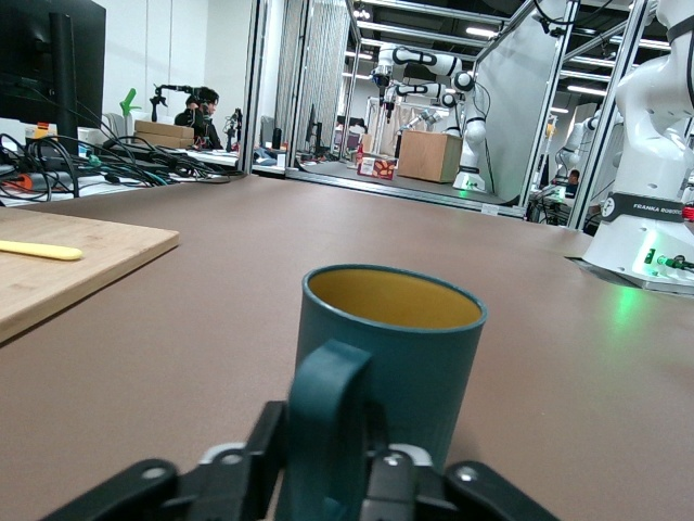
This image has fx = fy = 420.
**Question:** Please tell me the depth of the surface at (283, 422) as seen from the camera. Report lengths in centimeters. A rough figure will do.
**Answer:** 15

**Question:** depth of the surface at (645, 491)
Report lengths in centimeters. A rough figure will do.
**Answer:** 23

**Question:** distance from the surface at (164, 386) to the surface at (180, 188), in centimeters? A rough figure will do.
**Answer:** 85

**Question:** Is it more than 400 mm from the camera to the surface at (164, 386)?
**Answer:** No.

